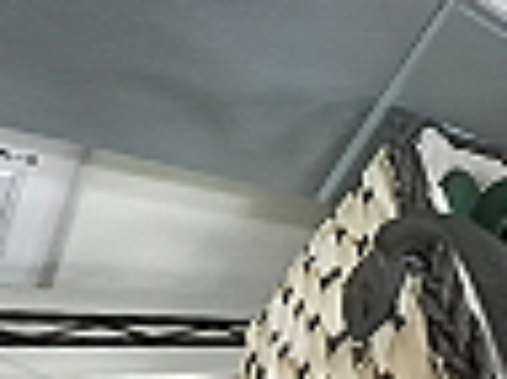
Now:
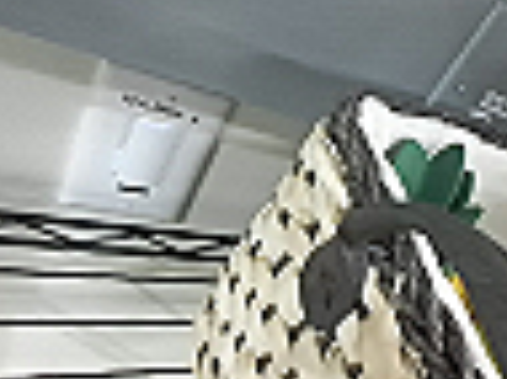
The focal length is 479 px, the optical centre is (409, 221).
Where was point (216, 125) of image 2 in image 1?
[71, 168]
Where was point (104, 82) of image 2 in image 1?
out of view
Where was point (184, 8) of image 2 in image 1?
out of view
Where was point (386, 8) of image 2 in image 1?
[277, 4]
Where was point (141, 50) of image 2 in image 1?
out of view
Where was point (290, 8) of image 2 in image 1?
[115, 1]
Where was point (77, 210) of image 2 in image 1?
out of view
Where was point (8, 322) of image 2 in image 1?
out of view
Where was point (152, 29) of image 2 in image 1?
out of view
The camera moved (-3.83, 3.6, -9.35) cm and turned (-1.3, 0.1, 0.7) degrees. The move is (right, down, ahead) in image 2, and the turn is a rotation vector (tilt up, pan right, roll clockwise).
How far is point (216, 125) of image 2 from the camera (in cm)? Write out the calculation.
In image 1: (71, 168)
Lens distortion: small
With the camera's turn undone = (71, 168) rotated by (1.3, -0.1, -0.7) degrees = (68, 161)
Parallax in x = 68 - 216 = -148 px
Pixels from centre = 68 - 409 = -341 px
Depth = (focal length * move right - pixels from centre * move ahead) / parallax = (479 * (-3.83) - (-341) * (-9.35)) / (-148) = (-1834.57 - 3188.35) / (-148) = -5022.92 / (-148) = 33.9 cm
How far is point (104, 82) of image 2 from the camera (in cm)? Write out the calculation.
In image 1: out of view, so can't triangulate
Depth by eye ≈ 28.9 cm
